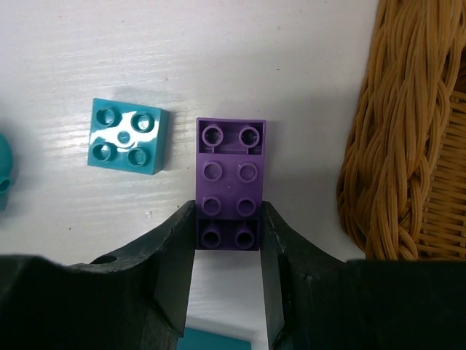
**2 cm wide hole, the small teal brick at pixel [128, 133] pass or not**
Nope.

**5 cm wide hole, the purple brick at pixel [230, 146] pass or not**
Yep.

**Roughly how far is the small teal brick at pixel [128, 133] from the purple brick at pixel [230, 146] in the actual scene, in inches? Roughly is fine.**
2 in.

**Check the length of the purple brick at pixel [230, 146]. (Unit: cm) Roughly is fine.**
6 cm.

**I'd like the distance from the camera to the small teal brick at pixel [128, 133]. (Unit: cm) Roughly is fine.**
13 cm.

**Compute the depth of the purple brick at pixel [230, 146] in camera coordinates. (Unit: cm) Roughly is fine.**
14 cm.

